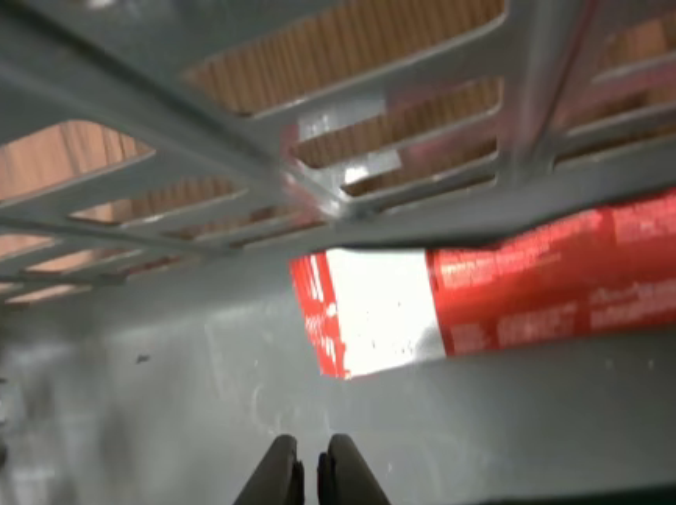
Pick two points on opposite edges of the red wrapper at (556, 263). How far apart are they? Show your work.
True span ~ 2.5 cm
Edges: (549, 225), (570, 335)
Span in pixels = sqrt((570 - 549)**2 + (335 - 225)**2) = 112 px
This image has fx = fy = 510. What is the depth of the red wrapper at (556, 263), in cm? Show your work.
Distance from the camera = focal length * true span / span in pixels = 510 * 2.5 / 112 = 11.4 cm
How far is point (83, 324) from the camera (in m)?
0.169
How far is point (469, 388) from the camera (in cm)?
13.1
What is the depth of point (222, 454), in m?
0.156
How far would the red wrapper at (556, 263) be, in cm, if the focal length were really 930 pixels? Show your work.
Distance from the camera = focal length * true span / span in pixels = 930 * 2.5 / 112 = 20.8 cm
